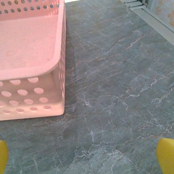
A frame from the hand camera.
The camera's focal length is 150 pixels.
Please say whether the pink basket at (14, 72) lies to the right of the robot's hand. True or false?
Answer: False
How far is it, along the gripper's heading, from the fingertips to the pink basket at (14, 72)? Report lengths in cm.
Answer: 3.0 cm along the approach axis.
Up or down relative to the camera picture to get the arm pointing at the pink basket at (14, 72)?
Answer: Head up to aim at the pink basket at (14, 72).
